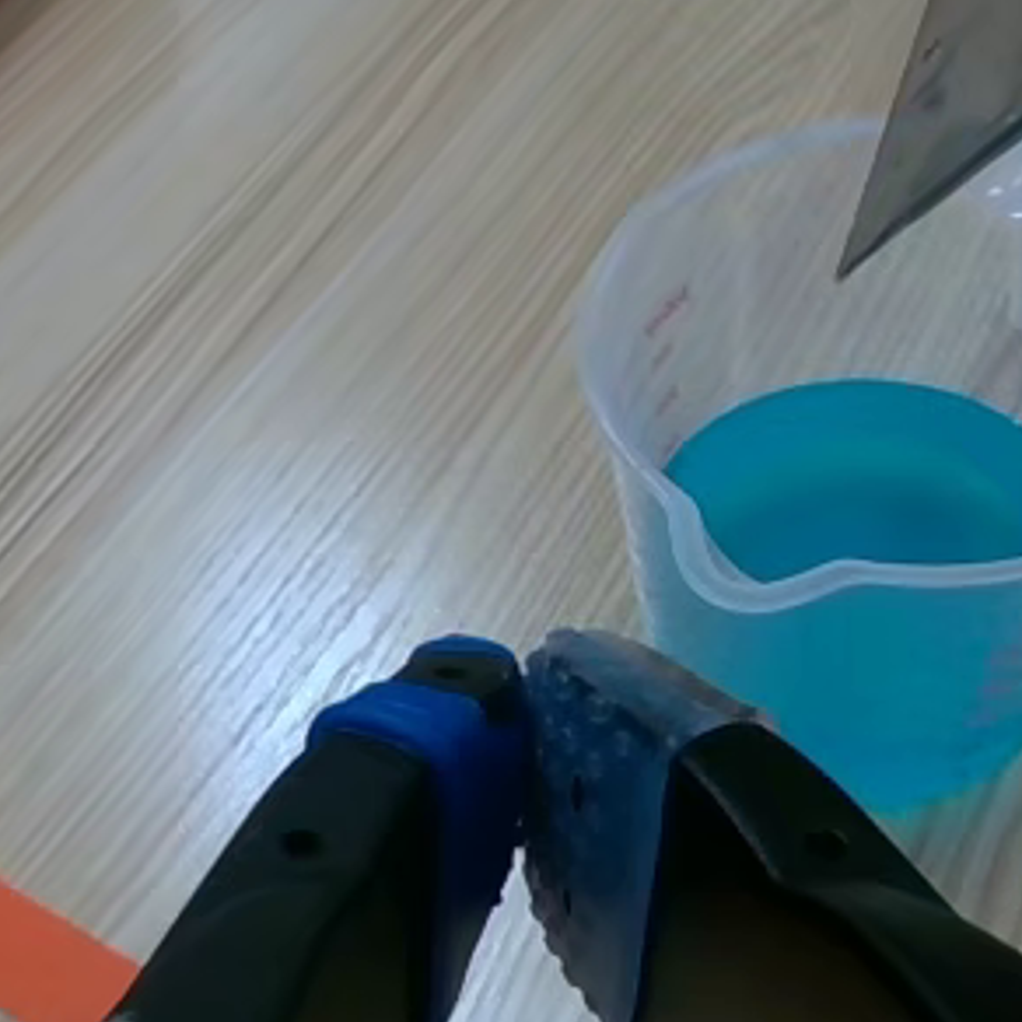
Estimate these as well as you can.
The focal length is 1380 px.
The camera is two hundred thirty-three millimetres above the table.
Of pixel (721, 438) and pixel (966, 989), pixel (721, 438) is lower.
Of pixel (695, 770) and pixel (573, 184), pixel (695, 770) is higher.
